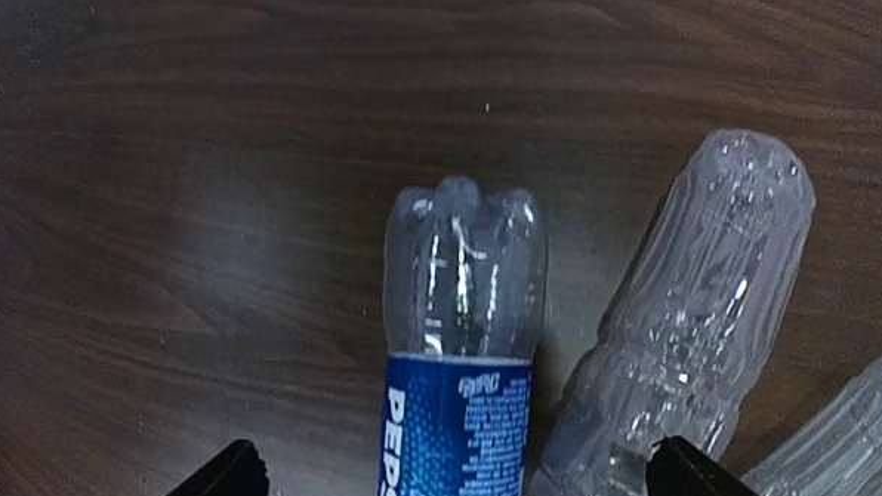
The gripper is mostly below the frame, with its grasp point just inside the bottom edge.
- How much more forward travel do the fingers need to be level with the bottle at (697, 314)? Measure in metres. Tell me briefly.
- Roughly 0.078 m.
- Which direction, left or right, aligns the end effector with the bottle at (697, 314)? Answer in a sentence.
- Pretty sure it's right.
